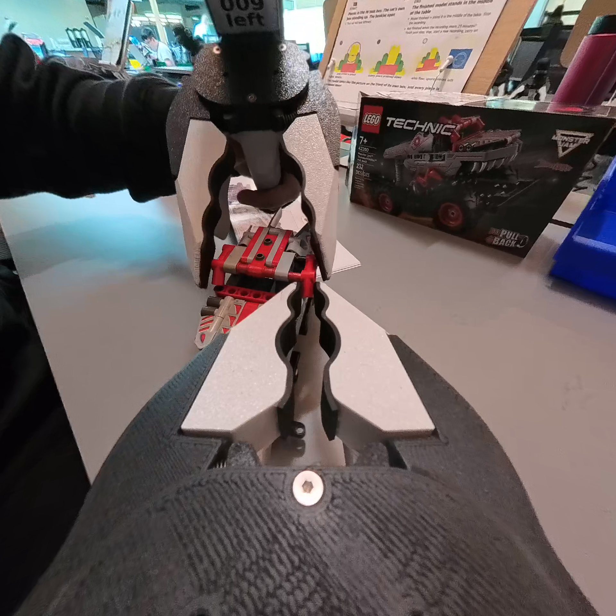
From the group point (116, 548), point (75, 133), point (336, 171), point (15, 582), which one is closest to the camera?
point (116, 548)

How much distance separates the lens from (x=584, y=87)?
1.181 ft

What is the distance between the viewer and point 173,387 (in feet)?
0.243

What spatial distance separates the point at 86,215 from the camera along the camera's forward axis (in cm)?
40.3

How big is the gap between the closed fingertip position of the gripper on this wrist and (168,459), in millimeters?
111

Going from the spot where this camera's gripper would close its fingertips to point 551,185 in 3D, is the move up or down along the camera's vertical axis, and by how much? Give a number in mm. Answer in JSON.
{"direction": "up", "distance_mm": 113}

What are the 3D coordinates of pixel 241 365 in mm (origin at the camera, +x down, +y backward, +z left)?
(18, -81, 21)

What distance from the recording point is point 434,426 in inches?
2.55

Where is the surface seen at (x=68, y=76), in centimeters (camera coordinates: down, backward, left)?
(-21.3, -23.8, 22.1)

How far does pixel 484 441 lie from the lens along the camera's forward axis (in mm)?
62

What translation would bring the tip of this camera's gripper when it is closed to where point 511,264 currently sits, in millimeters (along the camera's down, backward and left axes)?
(-38, -158, -245)

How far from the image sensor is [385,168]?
37.5 centimetres

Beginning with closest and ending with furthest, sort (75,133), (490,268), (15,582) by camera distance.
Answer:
(15,582), (75,133), (490,268)

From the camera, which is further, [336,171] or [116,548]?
[336,171]

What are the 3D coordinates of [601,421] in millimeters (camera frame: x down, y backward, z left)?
(78, -176, -201)

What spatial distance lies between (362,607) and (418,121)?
413 millimetres

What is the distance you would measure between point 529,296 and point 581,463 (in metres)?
0.167

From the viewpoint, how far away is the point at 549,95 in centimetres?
128.6

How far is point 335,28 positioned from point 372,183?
1.178ft

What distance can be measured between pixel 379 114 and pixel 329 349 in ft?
1.221

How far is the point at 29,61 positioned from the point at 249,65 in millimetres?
244

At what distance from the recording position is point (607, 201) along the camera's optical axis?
40.8 cm

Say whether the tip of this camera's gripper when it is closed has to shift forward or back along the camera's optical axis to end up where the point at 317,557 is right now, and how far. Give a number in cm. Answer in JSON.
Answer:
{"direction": "back", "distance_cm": 11.1}

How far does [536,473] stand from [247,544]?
0.636ft

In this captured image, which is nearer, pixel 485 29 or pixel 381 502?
pixel 381 502

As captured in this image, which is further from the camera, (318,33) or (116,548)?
(318,33)

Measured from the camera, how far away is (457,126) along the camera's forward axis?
0.970 feet
